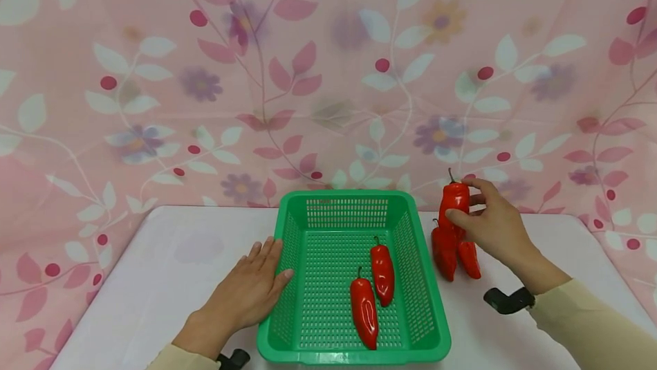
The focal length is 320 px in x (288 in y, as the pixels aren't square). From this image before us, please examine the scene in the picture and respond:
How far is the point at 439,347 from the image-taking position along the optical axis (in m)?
0.424

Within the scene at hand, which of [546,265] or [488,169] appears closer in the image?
[546,265]

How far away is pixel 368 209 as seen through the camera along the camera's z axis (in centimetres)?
68.3

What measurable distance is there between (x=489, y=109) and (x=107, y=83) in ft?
2.089

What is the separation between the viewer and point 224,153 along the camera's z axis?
2.218 ft

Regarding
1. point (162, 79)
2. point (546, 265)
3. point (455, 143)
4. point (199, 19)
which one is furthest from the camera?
point (455, 143)

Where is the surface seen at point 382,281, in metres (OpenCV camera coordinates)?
(0.098, 0.195, 0.582)

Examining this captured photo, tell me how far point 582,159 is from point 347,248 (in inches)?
19.98

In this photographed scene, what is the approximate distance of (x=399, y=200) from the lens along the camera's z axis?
2.136 ft

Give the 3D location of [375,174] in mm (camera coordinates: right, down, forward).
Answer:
(101, -24, 691)

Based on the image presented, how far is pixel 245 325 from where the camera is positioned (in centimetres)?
42.9

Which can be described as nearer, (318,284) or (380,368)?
(380,368)

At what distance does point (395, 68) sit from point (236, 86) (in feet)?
0.887

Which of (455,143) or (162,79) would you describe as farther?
(455,143)

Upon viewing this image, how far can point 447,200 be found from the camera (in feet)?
1.719

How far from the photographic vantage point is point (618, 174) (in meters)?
0.597

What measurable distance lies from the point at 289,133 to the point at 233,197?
246 mm

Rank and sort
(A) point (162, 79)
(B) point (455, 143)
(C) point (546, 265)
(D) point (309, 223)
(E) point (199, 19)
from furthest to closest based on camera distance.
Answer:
(D) point (309, 223) > (B) point (455, 143) > (A) point (162, 79) > (E) point (199, 19) > (C) point (546, 265)

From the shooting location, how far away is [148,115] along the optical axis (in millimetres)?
600

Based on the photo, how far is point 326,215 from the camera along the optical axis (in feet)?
2.258

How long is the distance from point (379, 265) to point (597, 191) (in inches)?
19.45

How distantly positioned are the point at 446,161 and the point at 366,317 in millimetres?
364

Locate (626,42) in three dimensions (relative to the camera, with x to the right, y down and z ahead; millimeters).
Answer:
(435, -230, 462)
